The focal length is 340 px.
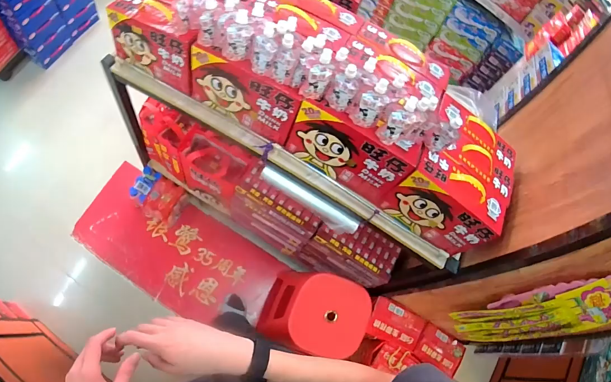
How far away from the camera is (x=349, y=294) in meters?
1.19

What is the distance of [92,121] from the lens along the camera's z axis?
1574mm

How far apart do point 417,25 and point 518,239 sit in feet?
6.29

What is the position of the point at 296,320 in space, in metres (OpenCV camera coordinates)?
(-0.016, 0.440, 1.122)

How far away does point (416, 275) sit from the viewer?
1105 millimetres

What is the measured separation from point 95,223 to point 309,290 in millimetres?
1061

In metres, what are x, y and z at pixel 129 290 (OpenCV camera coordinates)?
(-0.794, 0.465, 1.380)

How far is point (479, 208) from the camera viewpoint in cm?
72.5

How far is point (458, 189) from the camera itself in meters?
0.73

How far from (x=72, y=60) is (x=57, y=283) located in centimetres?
142.5

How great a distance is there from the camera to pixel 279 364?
1.305 feet

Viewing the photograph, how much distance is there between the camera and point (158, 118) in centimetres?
117.9

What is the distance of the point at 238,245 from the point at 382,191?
99.3cm

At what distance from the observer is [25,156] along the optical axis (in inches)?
64.05

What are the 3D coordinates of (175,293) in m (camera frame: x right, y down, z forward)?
(-0.584, 0.478, 1.448)

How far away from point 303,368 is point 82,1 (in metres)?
2.39

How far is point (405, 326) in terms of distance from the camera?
128.6 cm

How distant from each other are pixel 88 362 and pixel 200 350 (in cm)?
14.2
